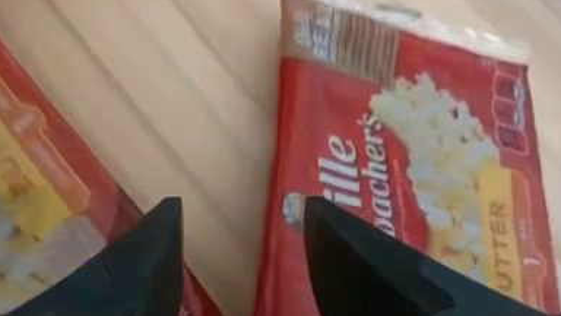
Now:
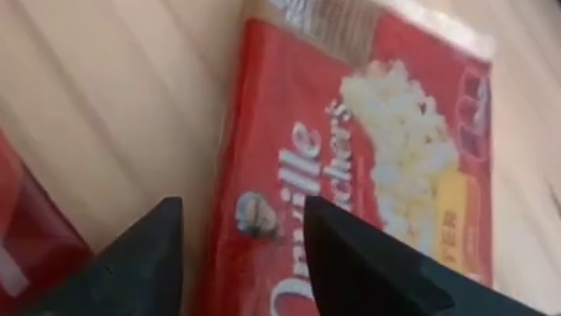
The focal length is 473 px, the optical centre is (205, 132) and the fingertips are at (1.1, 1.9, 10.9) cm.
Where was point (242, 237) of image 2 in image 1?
[291, 231]
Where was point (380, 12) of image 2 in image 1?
[401, 36]
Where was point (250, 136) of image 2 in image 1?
[291, 150]
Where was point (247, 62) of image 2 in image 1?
[284, 92]
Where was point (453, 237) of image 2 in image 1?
[502, 226]
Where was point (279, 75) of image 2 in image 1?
[312, 99]
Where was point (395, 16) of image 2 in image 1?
[416, 37]
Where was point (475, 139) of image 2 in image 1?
[516, 135]
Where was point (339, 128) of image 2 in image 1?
[372, 136]
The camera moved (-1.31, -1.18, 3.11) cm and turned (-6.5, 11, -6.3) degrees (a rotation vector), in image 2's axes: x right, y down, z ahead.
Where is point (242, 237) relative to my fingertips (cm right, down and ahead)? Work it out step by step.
Same point in image 1: (291, 231)
Lens distortion: small
With the camera's turn undone = (291, 231) rotated by (6.5, -11, 6.3) degrees = (191, 179)
Disparity in y = 179 - 237 = -58 px
Pixels from centre = 179 - 132 = 47 px
Depth = (focal length * move down - pixels from centre * move ahead) / disparity = (473 * (-1.18) - 47 * 3.11) / (-58) = (-558.14 - 146.17) / (-58) = -704.31 / (-58) = 12.1 cm
Right of the camera = (x - centre x) * depth / focal length = (242 - 205) * 12.1 / 473 = 0.9 cm
Down from the camera = (y - centre y) * depth / focal length = (237 - 132) * 12.1 / 473 = 2.7 cm
From the fingertips = (right, down, depth) - fingertips = (0.9, 2.7, 12.1) - (1.1, 1.9, 10.9) = (-0.2, 0.8, 1.2) cm
Would the fingertips close on that exact spot? maybe
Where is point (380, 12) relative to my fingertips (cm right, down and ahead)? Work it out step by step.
Same point in image 1: (401, 36)
Lens distortion: small
With the camera's turn undone = (401, 36) rotated by (6.5, -11, 6.3) degrees = (317, 3)
Disparity in x = 317 - 380 = -63 px
Pixels from centre = 317 - 205 = 112 px
Depth = (focal length * move right - pixels from centre * move ahead) / disparity = (473 * (-1.31) - 112 * 3.11) / (-63) = (-619.63 - 348.32) / (-63) = -967.95 / (-63) = 15.4 cm
Right of the camera = (x - centre x) * depth / focal length = (380 - 205) * 15.4 / 473 = 5.7 cm
Down from the camera = (y - centre y) * depth / focal length = (12 - 132) * 15.4 / 473 = -3.9 cm
From the fingertips = (right, down, depth) - fingertips = (5.7, -3.9, 15.4) - (1.1, 1.9, 10.9) = (4.6, -5.8, 4.5) cm
Would the fingertips close on that exact spot? no
